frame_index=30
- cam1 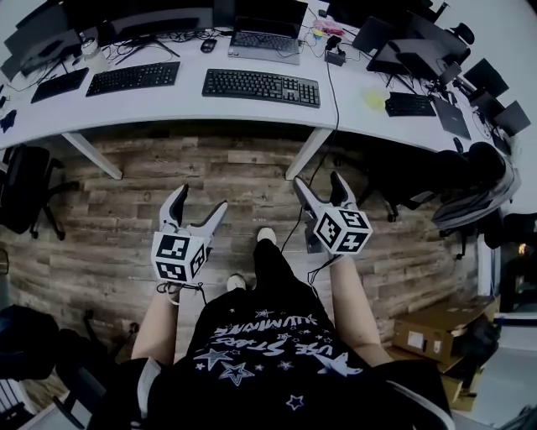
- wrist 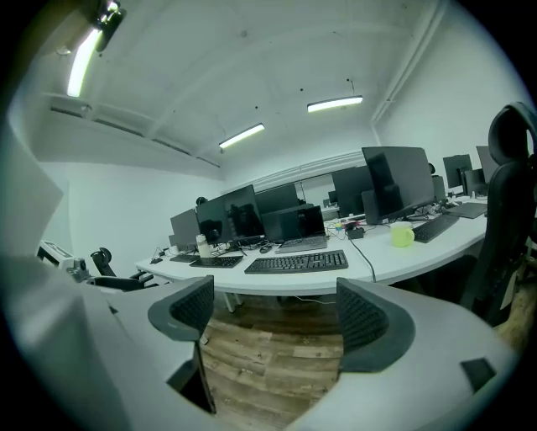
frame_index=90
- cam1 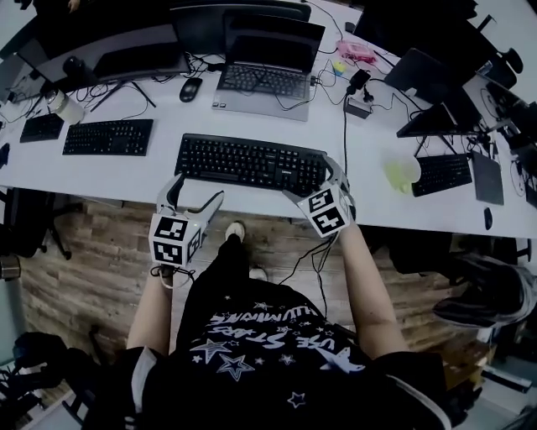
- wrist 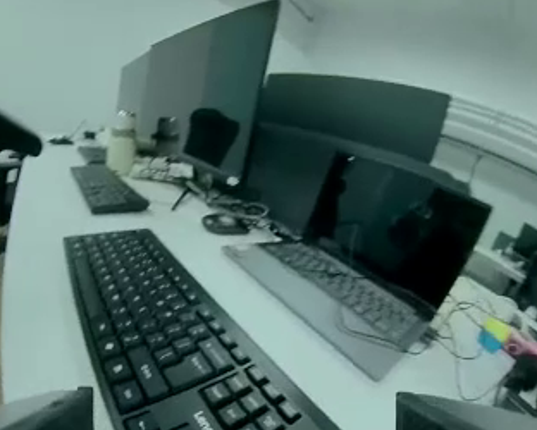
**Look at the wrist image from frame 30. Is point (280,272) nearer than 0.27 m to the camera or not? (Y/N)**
N

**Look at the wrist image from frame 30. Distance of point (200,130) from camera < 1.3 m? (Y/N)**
N

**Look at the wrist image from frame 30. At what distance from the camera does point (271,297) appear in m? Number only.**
1.44

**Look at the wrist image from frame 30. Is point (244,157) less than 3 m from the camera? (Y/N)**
N

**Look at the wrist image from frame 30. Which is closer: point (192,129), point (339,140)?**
point (192,129)

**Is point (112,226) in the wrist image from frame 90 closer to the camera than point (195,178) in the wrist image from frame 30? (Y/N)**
Y

